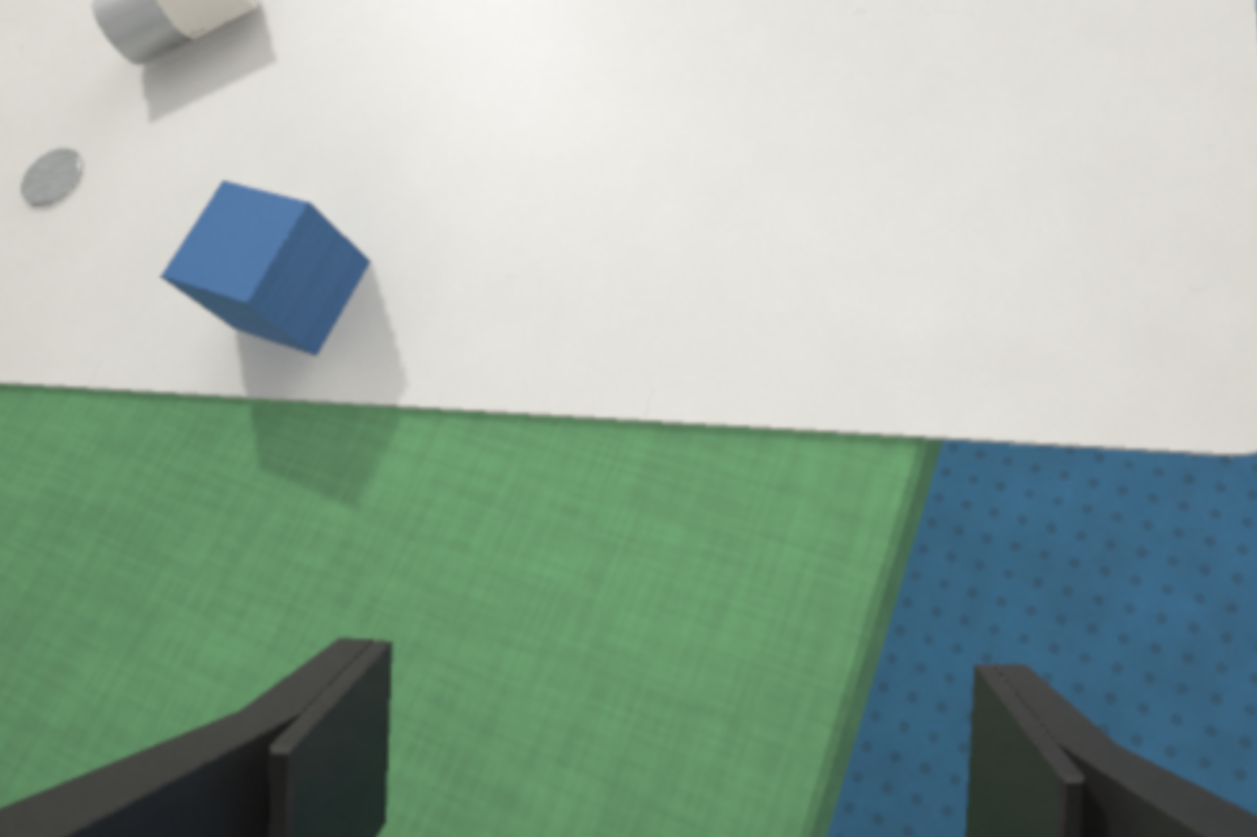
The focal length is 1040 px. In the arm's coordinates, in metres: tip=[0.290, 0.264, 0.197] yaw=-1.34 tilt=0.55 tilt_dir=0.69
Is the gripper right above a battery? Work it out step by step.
Battery: pixel (176, 3)
Spot straight below the gripper: (815, 794)
Offset right in the image ≈ -0.222 m
Offset up in the image ≈ 0.253 m
Image right, in the arm's axes = (cos(yaw), sin(yaw)) = (cos(-1.34), sin(-1.34)) = (0.229, -0.973)
Image up, in the arm's axes = (-sin(yaw), cos(yaw)) = (0.973, 0.229)
Move = offset right × image right + offset up × image up = -0.222 × (0.229, -0.973) + 0.253 × (0.973, 0.229) = (0.195, 0.274) m
Goal = tip + move = (0.290, 0.264) + (0.195, 0.274) = (0.485, 0.538) m
Length of the move = √(0.195² + 0.274²) = 0.336 m
Lined up (within 0.02 m)? 0.336 ≥ 0.02, so no
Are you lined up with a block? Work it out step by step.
Block: pixel (269, 266)
Spot straight below the gripper: (815, 794)
Offset right in the image ≈ -0.143 m
Offset up in the image ≈ 0.128 m
Image right, in the arm's axes = (cos(yaw), sin(yaw)) = (cos(-1.34), sin(-1.34)) = (0.229, -0.973)
Image up, in the arm's axes = (-sin(yaw), cos(yaw)) = (0.973, 0.229)
Move = offset right × image right + offset up × image up = -0.143 × (0.229, -0.973) + 0.128 × (0.973, 0.229) = (0.092, 0.168) m
Goal = tip + move = (0.290, 0.264) + (0.092, 0.168) = (0.382, 0.432) m
Length of the move = √(0.092² + 0.168²) = 0.192 m
Lined up (within 0.02 m)? 0.192 ≥ 0.02, so no
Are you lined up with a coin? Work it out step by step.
Coin: pixel (52, 176)
Spot straight below the gripper: (815, 794)
Offset right in the image ≈ -0.271 m
Offset up in the image ≈ 0.197 m
Image right, in the arm's axes = (cos(yaw), sin(yaw)) = (cos(-1.34), sin(-1.34)) = (0.229, -0.973)
Image up, in the arm's axes = (-sin(yaw), cos(yaw)) = (0.973, 0.229)
Move = offset right × image right + offset up × image up = -0.271 × (0.229, -0.973) + 0.197 × (0.973, 0.229) = (0.130, 0.309) m
Goal = tip + move = (0.290, 0.264) + (0.130, 0.309) = (0.420, 0.573) m
Length of the move = √(0.130² + 0.309²) = 0.335 m
Lined up (within 0.02 m)? 0.335 ≥ 0.02, so no
